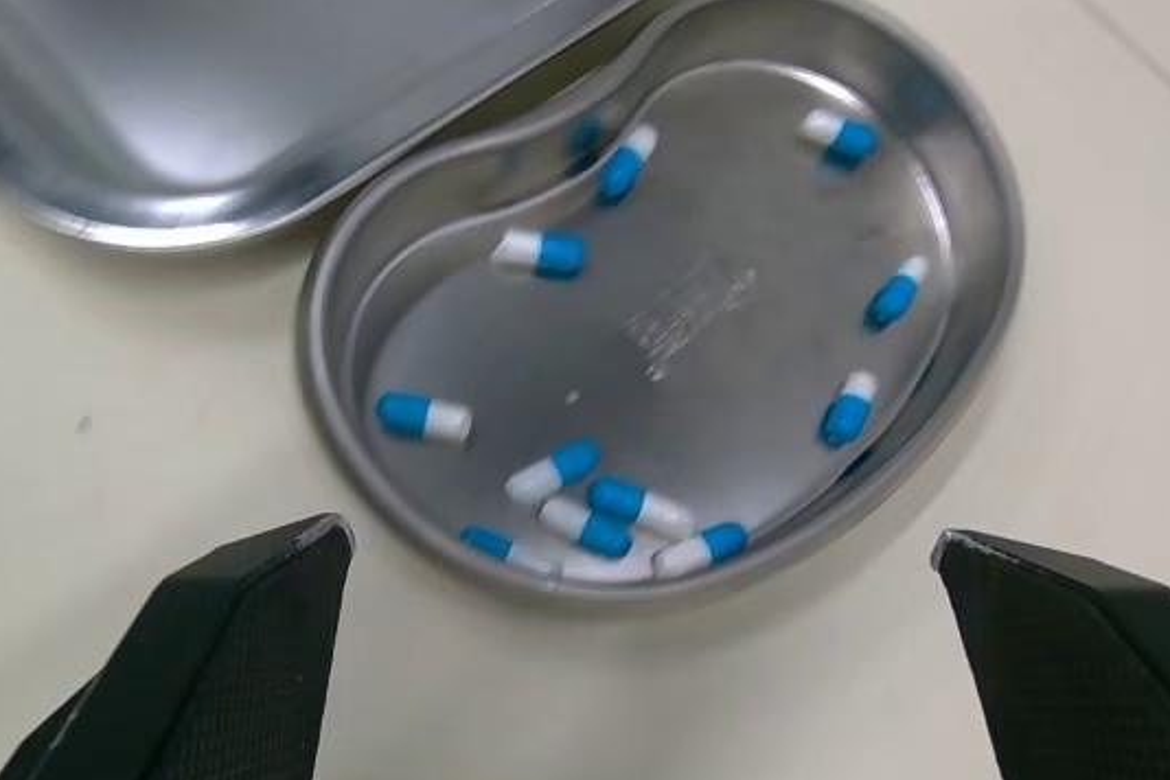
Question: In the camera's frame, with x right, y up, z backward, what is the (x, y, z) position of the blue-white capsule in cm?
Answer: (6.1, 1.9, -20.1)

